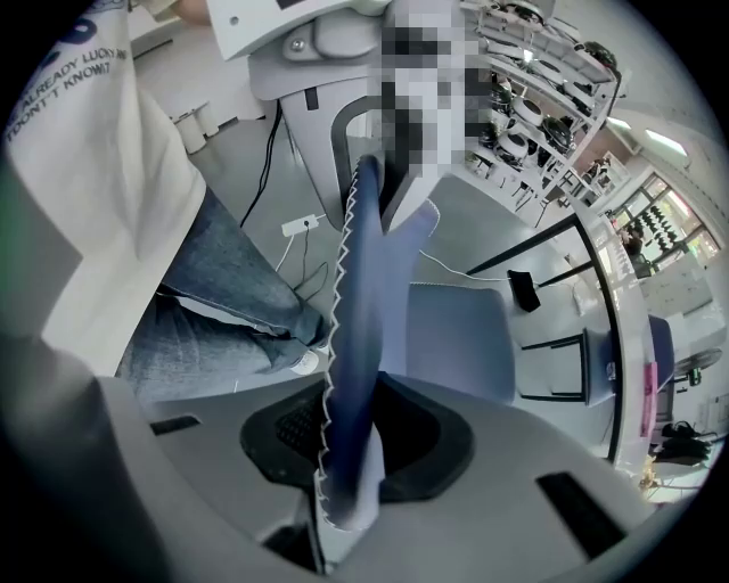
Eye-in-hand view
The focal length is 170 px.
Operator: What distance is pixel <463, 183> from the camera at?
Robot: approx. 57.3 inches
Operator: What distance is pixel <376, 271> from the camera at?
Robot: approx. 4.1 inches
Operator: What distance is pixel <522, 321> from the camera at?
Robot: approx. 36.5 inches
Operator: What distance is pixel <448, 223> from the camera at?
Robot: approx. 48.0 inches
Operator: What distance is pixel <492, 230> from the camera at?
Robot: approx. 48.2 inches
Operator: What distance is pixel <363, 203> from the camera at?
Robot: approx. 4.5 inches
